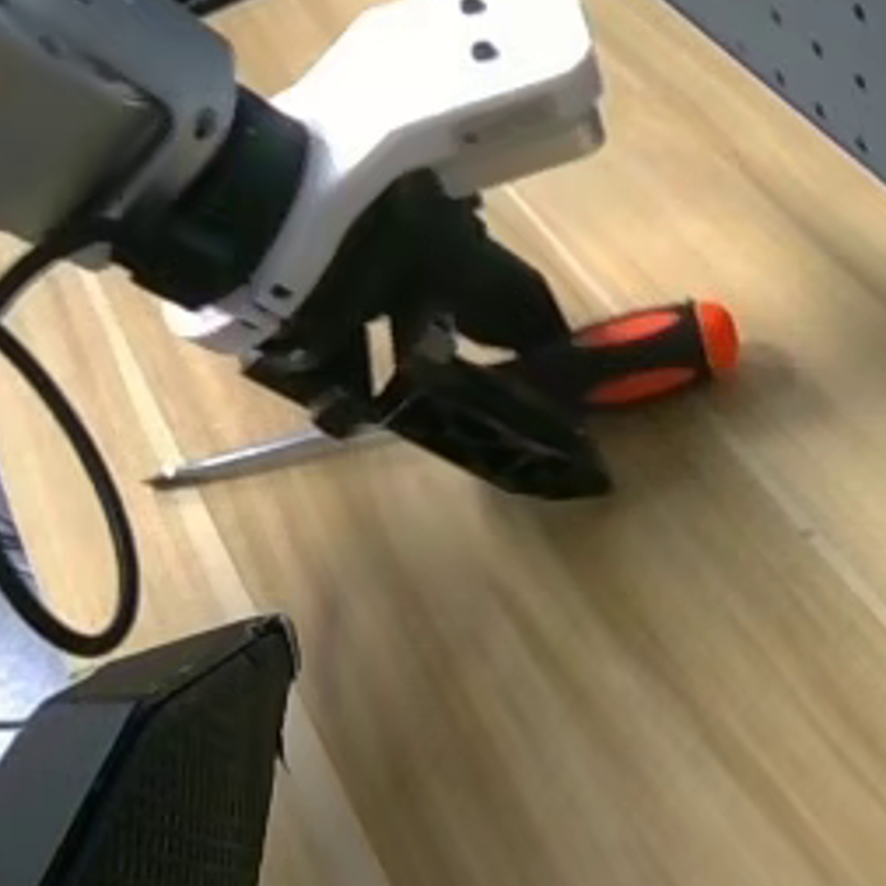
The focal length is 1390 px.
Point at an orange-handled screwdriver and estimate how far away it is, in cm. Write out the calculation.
Location: (639, 358)
Edge pixels: (537, 388), (734, 327)
Apparent size = √((734 − 537)² + (388 − 327)²) = 206 px
Actual size ≈ 6.0 cm
Distance from the camera = focal length × actual size ÷ apparent size = 1390 × 6.0 ÷ 206 = 40.5 cm
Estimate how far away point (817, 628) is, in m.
0.348
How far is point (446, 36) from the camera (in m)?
0.300
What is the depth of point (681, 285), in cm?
43.2
